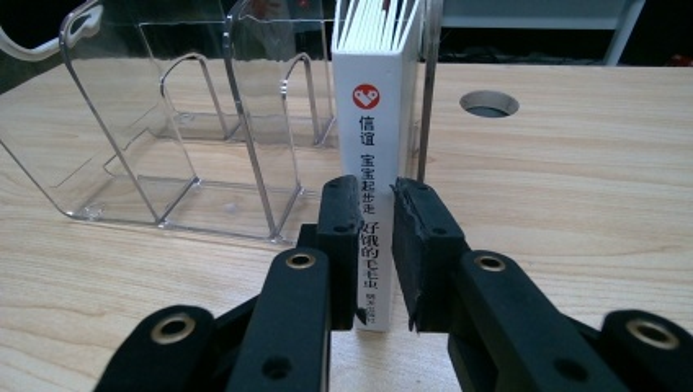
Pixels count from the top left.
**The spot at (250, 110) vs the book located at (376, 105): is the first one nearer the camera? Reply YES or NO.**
NO

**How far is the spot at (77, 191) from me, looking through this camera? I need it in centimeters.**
24.7

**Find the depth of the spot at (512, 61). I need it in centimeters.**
174.6

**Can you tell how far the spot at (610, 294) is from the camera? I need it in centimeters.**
17.4

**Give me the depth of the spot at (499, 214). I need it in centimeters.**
21.8

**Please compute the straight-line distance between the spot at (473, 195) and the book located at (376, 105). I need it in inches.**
6.5

